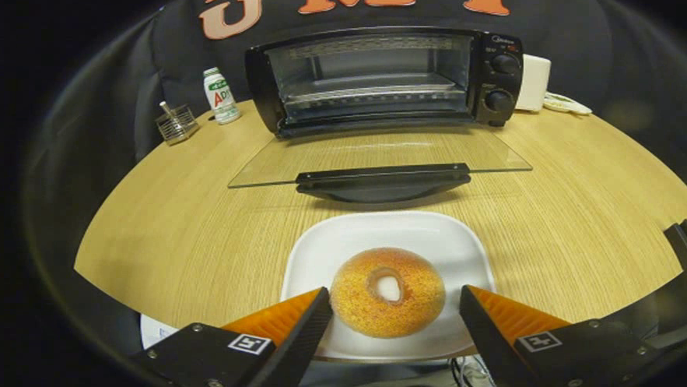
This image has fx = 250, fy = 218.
**Question:** What depth does the camera see the wooden table @ (187, 228) at?
**Answer:** 27.8cm

**Question:** camera to the white box @ (535, 82) distance pls
**Answer:** 32.9cm

**Question:** Straight-line distance, the white box @ (535, 82) to the white plate @ (390, 235)?
**Answer:** 43.6cm

